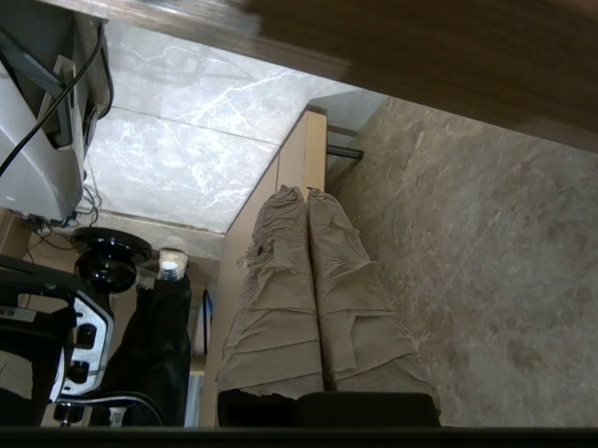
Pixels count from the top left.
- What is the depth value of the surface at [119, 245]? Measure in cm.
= 134.6
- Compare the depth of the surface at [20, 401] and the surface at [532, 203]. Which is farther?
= surface at [532, 203]
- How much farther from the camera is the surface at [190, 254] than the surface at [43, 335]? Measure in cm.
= 124.7
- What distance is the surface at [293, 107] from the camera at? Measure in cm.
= 77.2
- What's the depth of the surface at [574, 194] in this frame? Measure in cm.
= 35.1
